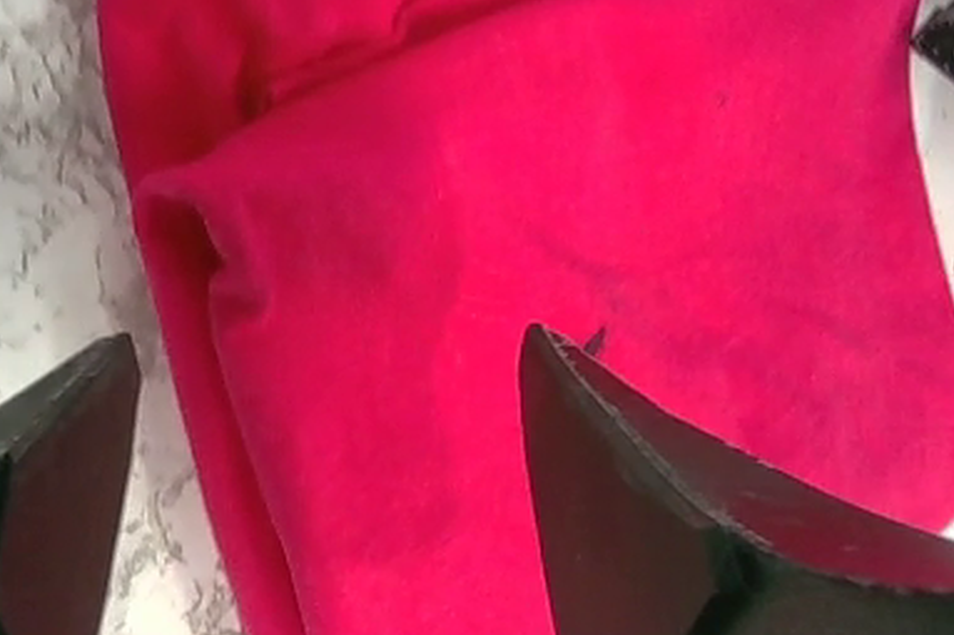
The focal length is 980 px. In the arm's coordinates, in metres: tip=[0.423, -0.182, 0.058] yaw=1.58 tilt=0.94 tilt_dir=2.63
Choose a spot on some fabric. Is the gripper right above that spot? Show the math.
Fabric: pixel (439, 103)
Where the gripper would land: (278, 344)
Offset right in the picture ≈ 0.032 m
Offset up in the picture ≈ 0.040 m
Picture right, in the arm's axes = (cos(yaw), sin(yaw)) = (cos(1.58), sin(1.58)) = (-0.009, 1.000)
Picture up, in the arm's axes = (-sin(yaw), cos(yaw)) = (-1.000, -0.009)
Move = offset right × picture right + offset up × picture up = 0.032 × (-0.009, 1.000) + 0.040 × (-1.000, -0.009) = (-0.040, 0.032) m
New position = tip + move = (0.423, -0.182) + (-0.040, 0.032) = (0.383, -0.150) m
Distance to move = √((-0.040)² + 0.032²) = 0.051 m
Lined up (within 0.02 m)? 0.051 ≥ 0.02, so no
